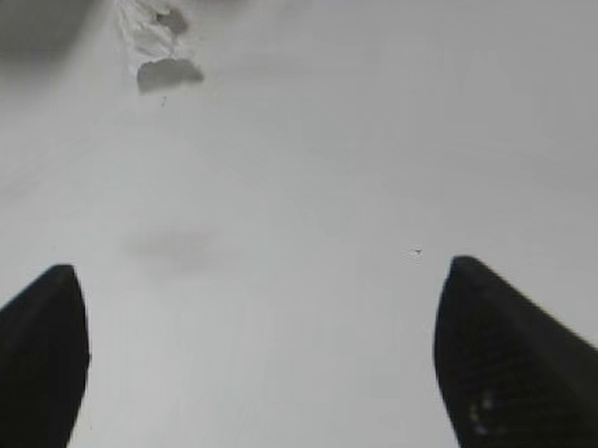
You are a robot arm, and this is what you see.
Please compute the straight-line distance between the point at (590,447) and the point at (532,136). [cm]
39 cm
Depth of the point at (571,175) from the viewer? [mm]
428 mm
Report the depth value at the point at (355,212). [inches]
16 in
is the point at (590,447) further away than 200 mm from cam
no
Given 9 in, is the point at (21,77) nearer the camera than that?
no
